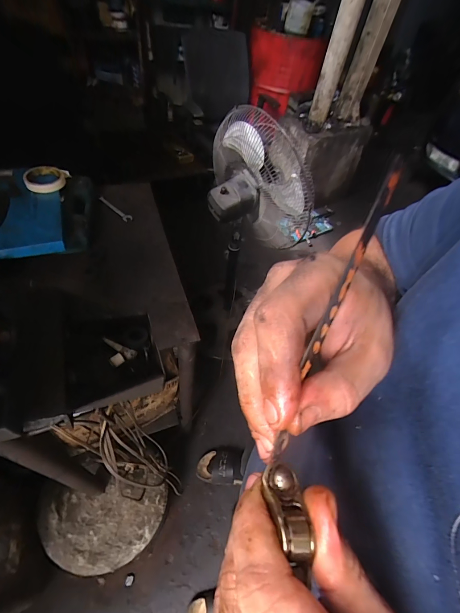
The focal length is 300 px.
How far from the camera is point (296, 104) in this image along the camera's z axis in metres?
1.98

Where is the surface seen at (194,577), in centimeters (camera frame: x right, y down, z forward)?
(-12.4, 93.7, 104.4)

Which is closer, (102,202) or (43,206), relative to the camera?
(43,206)

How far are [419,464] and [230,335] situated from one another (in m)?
1.33

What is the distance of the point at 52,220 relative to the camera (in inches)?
27.45

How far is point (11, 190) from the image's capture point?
291mm

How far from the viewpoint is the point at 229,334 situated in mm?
1539

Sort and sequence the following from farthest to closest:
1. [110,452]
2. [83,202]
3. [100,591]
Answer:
[100,591] > [83,202] > [110,452]

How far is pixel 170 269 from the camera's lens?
0.77 metres

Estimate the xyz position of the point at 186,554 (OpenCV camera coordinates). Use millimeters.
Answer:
(-153, 885, 1077)

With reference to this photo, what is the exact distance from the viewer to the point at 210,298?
176.4 cm

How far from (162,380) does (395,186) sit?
273.7cm

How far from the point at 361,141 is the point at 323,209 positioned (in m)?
0.52

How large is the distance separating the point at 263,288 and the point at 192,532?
128.4 cm

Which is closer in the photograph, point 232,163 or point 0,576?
point 0,576

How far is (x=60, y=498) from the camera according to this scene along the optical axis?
89.3 cm

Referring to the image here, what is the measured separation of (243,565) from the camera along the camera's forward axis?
0.11m

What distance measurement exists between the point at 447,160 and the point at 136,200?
215.0 cm

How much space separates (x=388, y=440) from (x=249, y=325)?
164 millimetres

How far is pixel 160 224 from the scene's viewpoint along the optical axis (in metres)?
0.89

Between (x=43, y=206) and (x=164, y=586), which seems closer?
(x=43, y=206)

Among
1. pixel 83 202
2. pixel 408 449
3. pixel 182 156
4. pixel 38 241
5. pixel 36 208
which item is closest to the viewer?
pixel 408 449

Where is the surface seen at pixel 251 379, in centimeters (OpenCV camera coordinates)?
(1.0, 3.2, 13.3)
